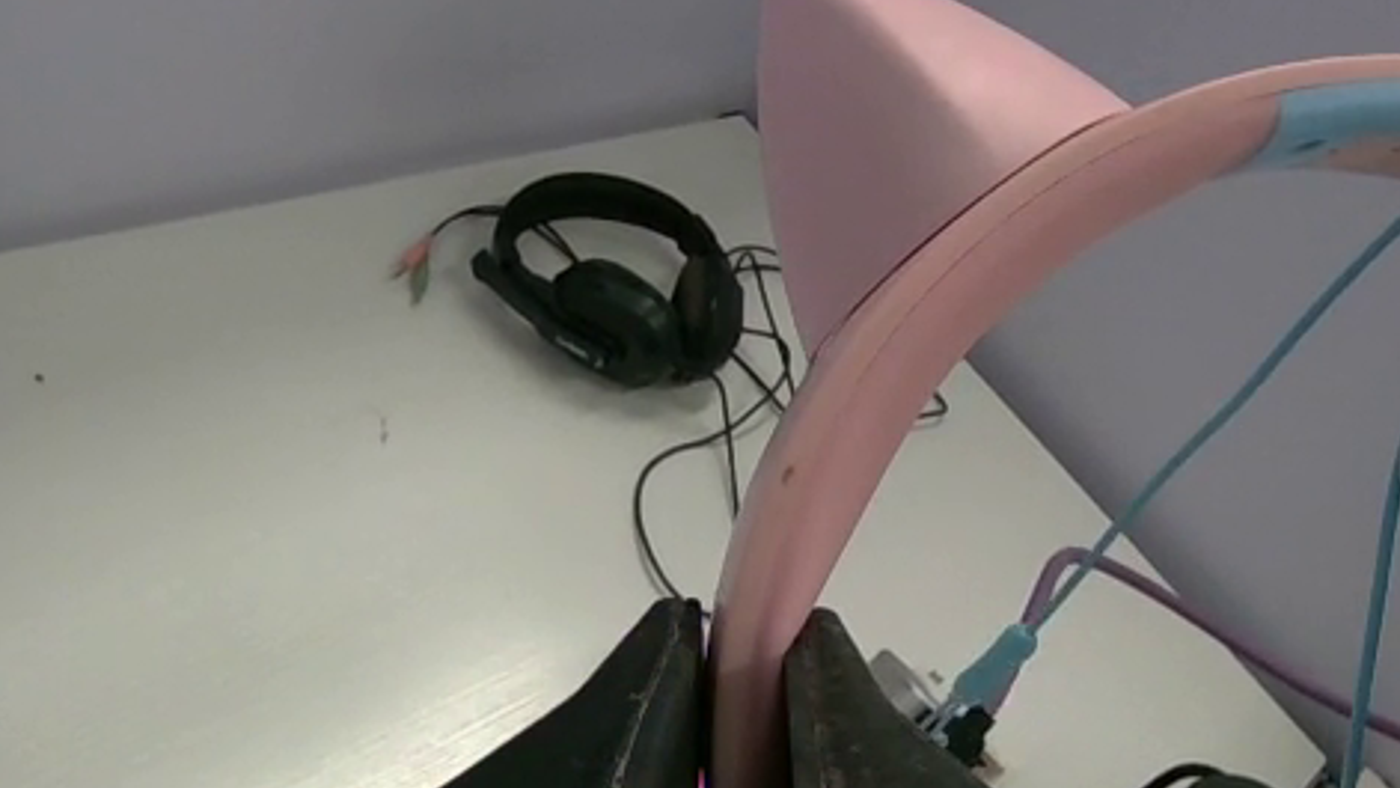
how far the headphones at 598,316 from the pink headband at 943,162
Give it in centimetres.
60.7 cm.
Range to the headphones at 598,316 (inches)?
28.4 in.
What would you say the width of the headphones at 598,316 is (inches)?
7.2 in.
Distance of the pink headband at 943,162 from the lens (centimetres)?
13.4 cm.
